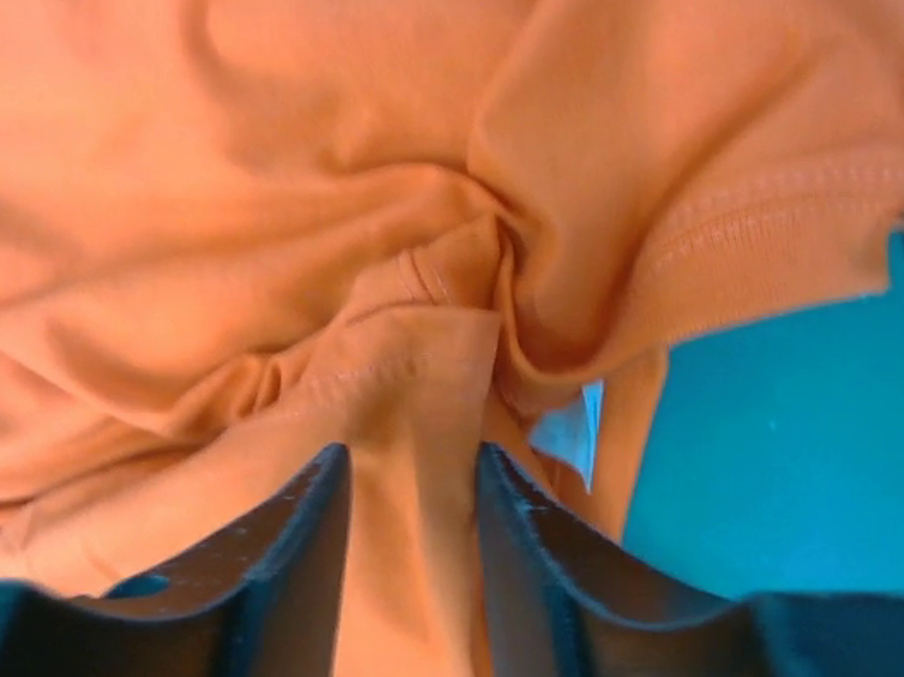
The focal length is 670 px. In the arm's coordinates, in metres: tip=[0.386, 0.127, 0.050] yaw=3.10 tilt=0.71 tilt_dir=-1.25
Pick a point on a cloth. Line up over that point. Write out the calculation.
Cloth: at (229, 211)
Spot straight below the gripper: (422, 443)
Error right in the picture ≈ -0.057 m
Error up in the picture ≈ 0.052 m
Picture right, in the arm's axes = (cos(yaw), sin(yaw)) = (cos(3.10), sin(3.10)) = (-0.999, 0.042)
Picture up, in the arm's axes = (-sin(yaw), cos(yaw)) = (-0.042, -0.999)
Move = error right · picture right + error up · picture up = -0.057 · (-0.999, 0.042) + 0.052 · (-0.042, -0.999) = (0.055, -0.054) m
Goal = tip + move = (0.386, 0.127) + (0.055, -0.054) = (0.441, 0.073) m
Length of the move = √(0.055² + (-0.054)²) = 0.077 m
Lined up to begin with (within 0.02 m)? 0.077 ≥ 0.02, so no
